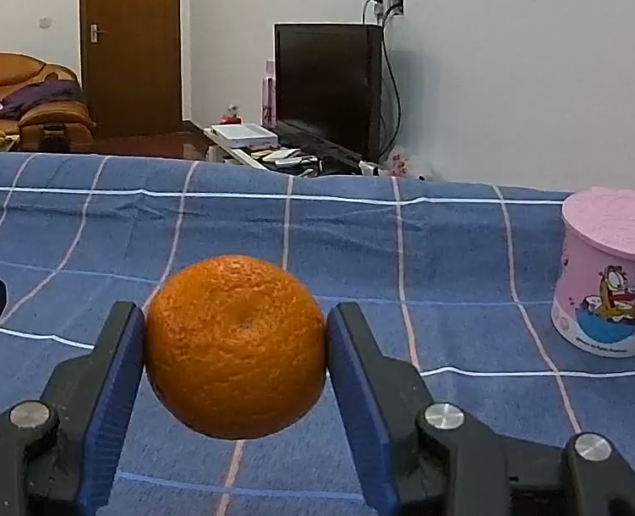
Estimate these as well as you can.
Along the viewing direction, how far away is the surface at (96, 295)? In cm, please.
Approximately 35.3 cm.
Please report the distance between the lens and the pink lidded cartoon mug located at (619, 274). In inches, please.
Approximately 11.1 in.
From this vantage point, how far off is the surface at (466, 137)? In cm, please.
Approximately 143.3 cm.
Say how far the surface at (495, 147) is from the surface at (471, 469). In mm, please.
Approximately 1379 mm.
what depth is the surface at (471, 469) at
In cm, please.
Approximately 7.1 cm.
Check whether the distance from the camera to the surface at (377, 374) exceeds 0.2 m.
No.
